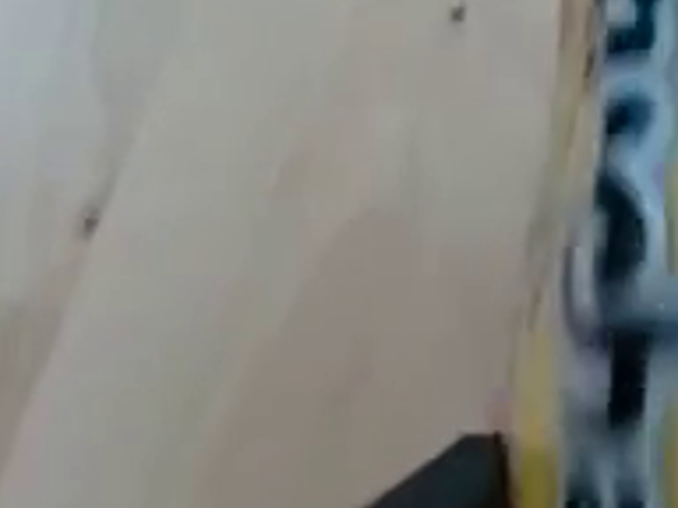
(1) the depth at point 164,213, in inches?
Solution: 7.9in.
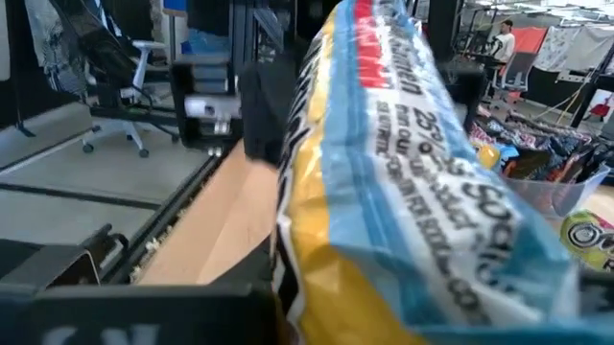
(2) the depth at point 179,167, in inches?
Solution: 84.4in.
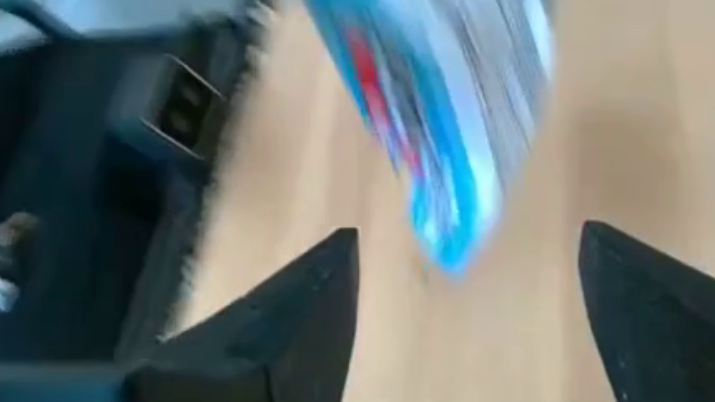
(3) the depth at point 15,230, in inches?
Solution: 20.8in.
